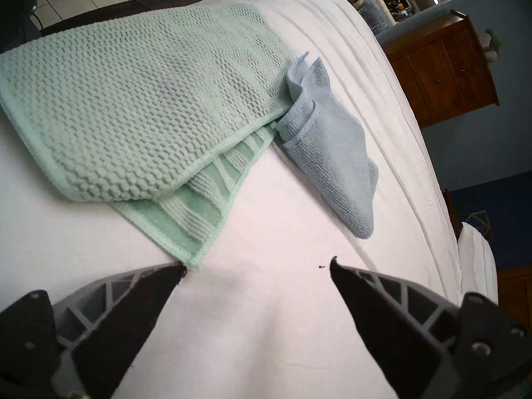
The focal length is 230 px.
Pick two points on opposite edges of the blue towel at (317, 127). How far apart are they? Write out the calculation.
Real size ≈ 16.3 cm
Opposite edges: (286, 77), (373, 218)
Size in the image = √((373 - 286)² + (218 - 77)²) = 166 px
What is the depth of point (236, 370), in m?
0.117
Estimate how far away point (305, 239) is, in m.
0.183
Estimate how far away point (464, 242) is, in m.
1.101
